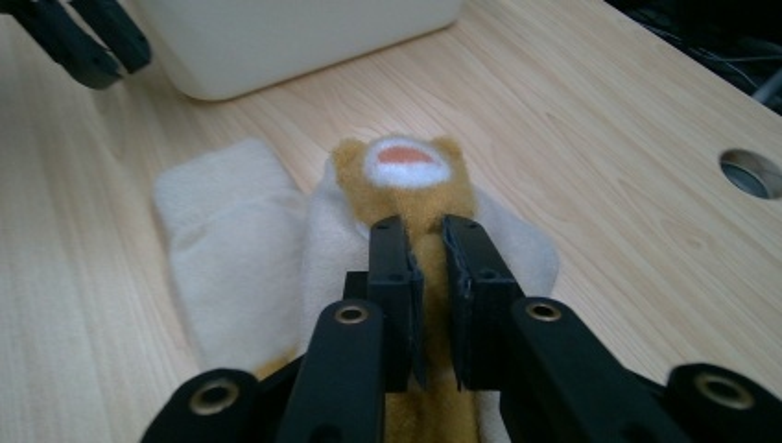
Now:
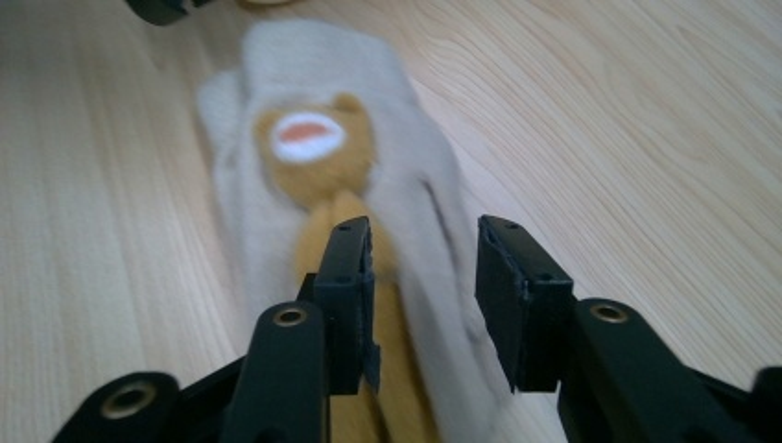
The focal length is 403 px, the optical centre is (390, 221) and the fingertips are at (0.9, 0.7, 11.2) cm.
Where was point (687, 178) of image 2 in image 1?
[553, 234]
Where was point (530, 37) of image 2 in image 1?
[433, 124]
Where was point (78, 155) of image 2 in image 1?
[43, 241]
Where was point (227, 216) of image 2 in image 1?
[182, 289]
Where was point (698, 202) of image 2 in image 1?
[561, 253]
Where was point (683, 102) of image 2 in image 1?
[550, 173]
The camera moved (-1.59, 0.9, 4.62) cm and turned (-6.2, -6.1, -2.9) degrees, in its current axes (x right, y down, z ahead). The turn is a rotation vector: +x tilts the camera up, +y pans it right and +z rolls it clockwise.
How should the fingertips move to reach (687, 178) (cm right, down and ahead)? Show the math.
Match in image 1: (553, 234)
Lens distortion: small
With the camera's turn undone = (553, 234) rotated by (6.2, 6.1, 2.9) degrees = (606, 200)
Disparity in x = 606 - 687 = -81 px
Pixels from centre = 606 - 390 = 216 px
Depth = (focal length * move right - pixels from centre * move ahead) / disparity = (403 * (-1.59) - 216 * 4.62) / (-81) = (-640.77 - 997.92) / (-81) = -1638.69 / (-81) = 20.2 cm
Right of the camera: about 15.1 cm
Down from the camera: about -2.2 cm
Offset = (right, down, depth) - fingertips = (15.1, -2.2, 20.2) - (0.9, 0.7, 11.2) = (14.2, -2.9, 9.0) cm
Would closing now pinch that exact spot? no
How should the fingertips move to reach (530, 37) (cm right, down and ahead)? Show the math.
Match in image 1: (433, 124)
Lens distortion: small
With the camera's turn undone = (433, 124) rotated by (6.2, 6.1, 2.9) degrees = (486, 78)
Disparity in x = 486 - 530 = -44 px
Pixels from centre = 486 - 390 = 96 px
Depth = (focal length * move right - pixels from centre * move ahead) / disparity = (403 * (-1.59) - 96 * 4.62) / (-44) = (-640.77 - 443.52) / (-44) = -1084.29 / (-44) = 24.6 cm
Right of the camera = (x - centre x) * depth / focal length = (530 - 390) * 24.6 / 403 = 8.5 cm
Down from the camera = (y - centre y) * depth / focal length = (37 - 221) * 24.6 / 403 = -11.2 cm
Offset = (right, down, depth) - fingertips = (8.5, -11.2, 24.6) - (0.9, 0.7, 11.2) = (7.6, -11.9, 13.4) cm
Would closing now pinch that exact spot? no
